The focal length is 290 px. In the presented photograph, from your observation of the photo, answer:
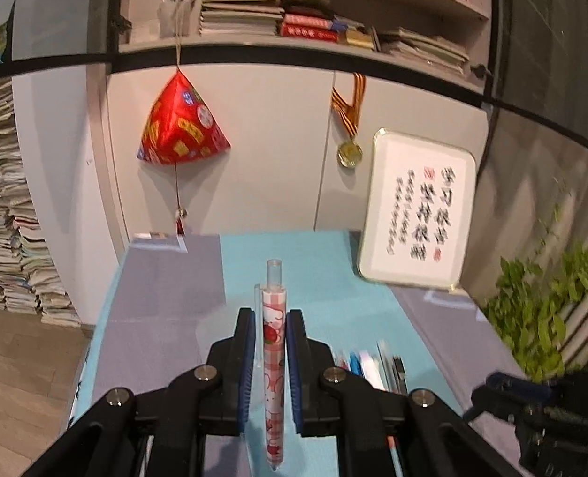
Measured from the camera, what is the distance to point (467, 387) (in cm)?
28.3

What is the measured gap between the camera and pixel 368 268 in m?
0.443

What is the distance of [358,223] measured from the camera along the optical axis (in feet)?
2.658

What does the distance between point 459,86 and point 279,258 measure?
715 millimetres

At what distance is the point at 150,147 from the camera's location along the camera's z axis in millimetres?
488

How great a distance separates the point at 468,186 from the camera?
417 mm

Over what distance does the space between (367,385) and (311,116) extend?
633 millimetres

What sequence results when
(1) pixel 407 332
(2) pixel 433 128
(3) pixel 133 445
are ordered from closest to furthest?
(3) pixel 133 445, (1) pixel 407 332, (2) pixel 433 128

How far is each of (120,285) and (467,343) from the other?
52.1 centimetres

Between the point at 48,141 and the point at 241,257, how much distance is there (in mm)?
528

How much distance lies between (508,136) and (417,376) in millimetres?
830

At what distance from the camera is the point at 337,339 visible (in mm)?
345

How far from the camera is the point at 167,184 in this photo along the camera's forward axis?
25.12 inches

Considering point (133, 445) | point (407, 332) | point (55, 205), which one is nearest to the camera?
point (133, 445)

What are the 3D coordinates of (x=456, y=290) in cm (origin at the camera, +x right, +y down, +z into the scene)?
(28.8, 8.9, 44.5)

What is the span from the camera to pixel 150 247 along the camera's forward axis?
17.99 inches

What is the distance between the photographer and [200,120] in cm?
48.9

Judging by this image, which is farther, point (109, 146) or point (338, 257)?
point (109, 146)

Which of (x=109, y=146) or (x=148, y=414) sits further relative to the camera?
(x=109, y=146)

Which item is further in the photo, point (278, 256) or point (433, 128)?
point (433, 128)

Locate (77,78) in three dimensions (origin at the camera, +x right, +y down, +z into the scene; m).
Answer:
(-0.433, -0.335, 0.394)

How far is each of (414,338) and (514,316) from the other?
0.416 m

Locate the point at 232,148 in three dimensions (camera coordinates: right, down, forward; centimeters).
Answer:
(-13.9, -20.7, 62.4)
